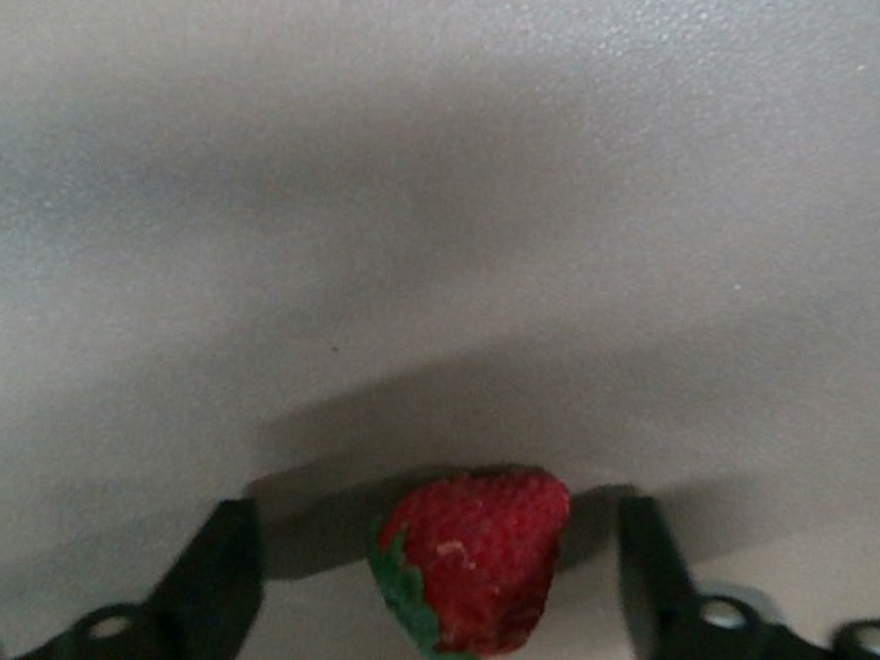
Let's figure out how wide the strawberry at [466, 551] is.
36 millimetres

